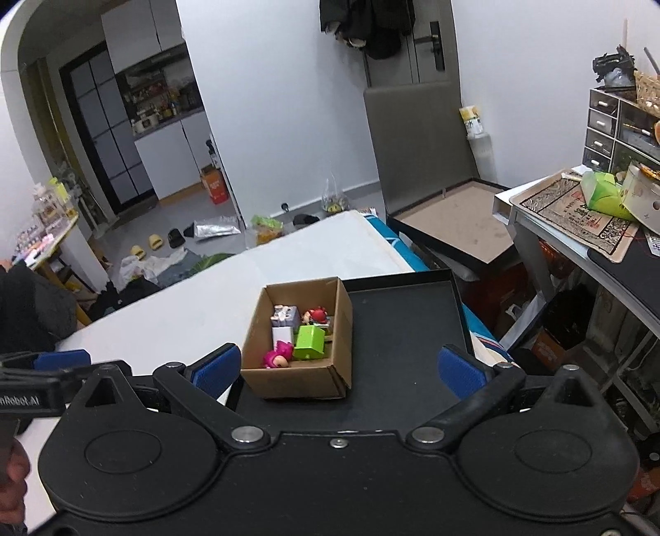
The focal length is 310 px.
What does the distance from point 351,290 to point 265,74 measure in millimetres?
1295

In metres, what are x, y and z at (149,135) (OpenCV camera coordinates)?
(-1.644, -1.209, 2.132)

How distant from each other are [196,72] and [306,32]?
591 millimetres

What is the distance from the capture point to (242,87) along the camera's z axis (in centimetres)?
130.7

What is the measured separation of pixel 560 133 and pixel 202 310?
1063 mm

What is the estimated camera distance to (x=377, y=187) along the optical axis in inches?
75.65

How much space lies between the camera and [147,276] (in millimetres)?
1483

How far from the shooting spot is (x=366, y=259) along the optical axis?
72.9 cm

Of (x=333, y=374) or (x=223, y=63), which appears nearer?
(x=333, y=374)

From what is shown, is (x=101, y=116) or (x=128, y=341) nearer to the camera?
(x=128, y=341)

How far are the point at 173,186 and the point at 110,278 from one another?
3.681ft

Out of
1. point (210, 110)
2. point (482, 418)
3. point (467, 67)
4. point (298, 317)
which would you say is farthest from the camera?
point (210, 110)

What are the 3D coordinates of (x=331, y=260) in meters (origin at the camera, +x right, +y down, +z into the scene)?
(-0.017, -0.032, 0.758)

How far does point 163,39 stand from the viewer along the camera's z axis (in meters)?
1.74

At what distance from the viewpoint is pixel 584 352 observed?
69.3 centimetres

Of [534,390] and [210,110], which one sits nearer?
[534,390]

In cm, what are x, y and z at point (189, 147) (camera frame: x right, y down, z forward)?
(-132.3, -112.2, 235.8)

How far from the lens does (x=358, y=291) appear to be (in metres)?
0.65

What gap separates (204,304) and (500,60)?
110.8 centimetres

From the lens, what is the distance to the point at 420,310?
57.9 centimetres

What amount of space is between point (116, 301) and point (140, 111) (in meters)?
2.00

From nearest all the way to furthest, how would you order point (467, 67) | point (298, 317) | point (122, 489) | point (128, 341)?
point (122, 489), point (298, 317), point (128, 341), point (467, 67)

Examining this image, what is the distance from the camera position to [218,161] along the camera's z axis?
170.6cm
